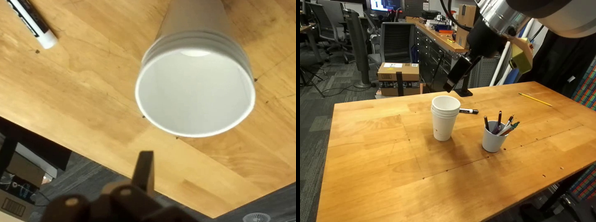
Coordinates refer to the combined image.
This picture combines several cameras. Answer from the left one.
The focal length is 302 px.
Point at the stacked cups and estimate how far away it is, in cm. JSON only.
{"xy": [196, 94], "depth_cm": 25.5}
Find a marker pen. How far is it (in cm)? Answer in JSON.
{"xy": [21, 9], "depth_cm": 31.0}
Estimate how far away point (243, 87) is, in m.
0.230
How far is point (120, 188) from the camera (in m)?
0.115
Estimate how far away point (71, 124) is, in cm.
45.6
